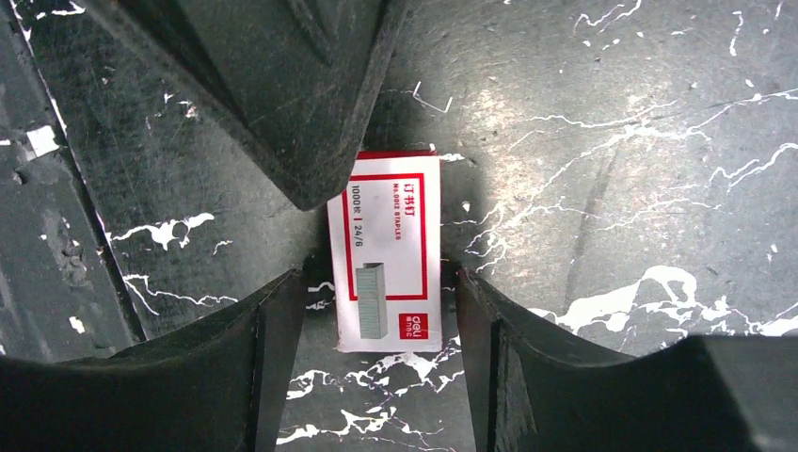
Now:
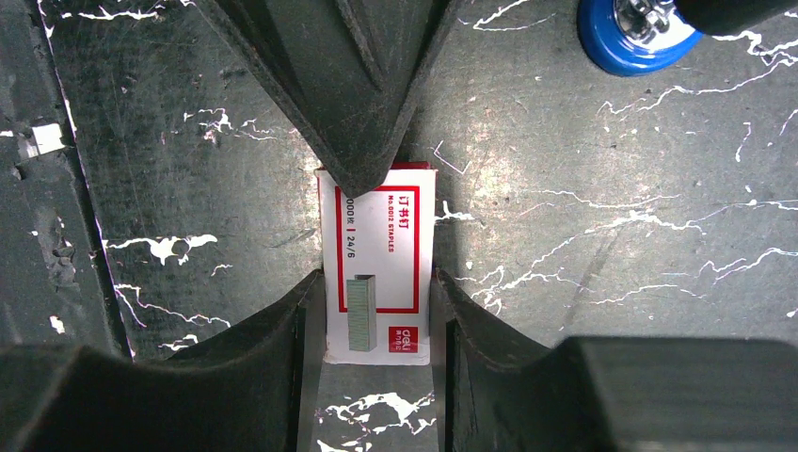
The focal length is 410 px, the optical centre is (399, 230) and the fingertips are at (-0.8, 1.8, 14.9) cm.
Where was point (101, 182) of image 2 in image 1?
[96, 175]
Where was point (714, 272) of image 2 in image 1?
[726, 179]
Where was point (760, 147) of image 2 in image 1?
[756, 36]
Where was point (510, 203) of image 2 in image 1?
[499, 137]
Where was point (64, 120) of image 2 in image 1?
[54, 120]
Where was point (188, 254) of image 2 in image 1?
[188, 236]
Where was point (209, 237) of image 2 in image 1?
[205, 216]
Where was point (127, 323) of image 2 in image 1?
[141, 313]
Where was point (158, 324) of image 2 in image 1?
[170, 310]
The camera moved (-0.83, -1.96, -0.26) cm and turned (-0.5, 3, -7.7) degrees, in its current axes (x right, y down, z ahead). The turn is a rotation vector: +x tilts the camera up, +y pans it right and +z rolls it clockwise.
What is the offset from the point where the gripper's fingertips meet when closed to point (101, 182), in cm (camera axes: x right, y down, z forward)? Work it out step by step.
Match in image 1: (96, 175)
Lens distortion: small
Without the rotation = (96, 175) rotated by (0.5, -3, 7.7) degrees = (72, 126)
Disparity in y = 126 - 182 = -56 px
Pixels from centre = 126 - 230 = -104 px
Depth = (focal length * move down - pixels from centre * move ahead) / disparity = (410 * (-1.96) - (-104) * (-0.26)) / (-56) = (-803.6 - 27.04) / (-56) = -830.64 / (-56) = 14.8 cm
Right of the camera ≈ -10.9 cm
Down from the camera ≈ -1.8 cm
Offset = (right, down, depth) - fingertips = (-10.9, -1.8, 14.8) - (-0.8, 1.8, 14.9) = (-10.1, -3.6, -0.1) cm
Between the fingers? no
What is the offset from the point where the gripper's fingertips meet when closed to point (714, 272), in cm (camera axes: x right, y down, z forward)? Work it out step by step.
Match in image 1: (726, 179)
Lens distortion: small
Without the rotation = (726, 179) rotated by (0.5, -3, 7.7) degrees = (696, 219)
Disparity in y = 219 - 272 = -53 px
Pixels from centre = 219 - 230 = -11 px
Depth = (focal length * move down - pixels from centre * move ahead) / disparity = (410 * (-1.96) - (-11) * (-0.26)) / (-53) = (-803.6 - 2.86) / (-53) = -806.46 / (-53) = 15.2 cm
Right of the camera ≈ 11.9 cm
Down from the camera ≈ 1.6 cm
Offset = (right, down, depth) - fingertips = (11.9, 1.6, 15.2) - (-0.8, 1.8, 14.9) = (12.7, -0.2, 0.3) cm
Between the fingers? no
